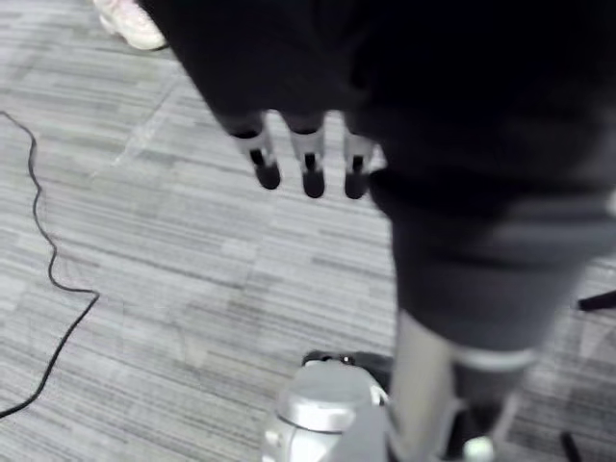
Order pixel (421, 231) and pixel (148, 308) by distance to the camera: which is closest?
pixel (421, 231)
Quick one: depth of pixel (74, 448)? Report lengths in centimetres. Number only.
57.7
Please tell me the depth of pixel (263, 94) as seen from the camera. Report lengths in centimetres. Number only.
8.1
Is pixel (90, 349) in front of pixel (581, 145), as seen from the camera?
no
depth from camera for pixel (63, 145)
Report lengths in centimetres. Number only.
82.6
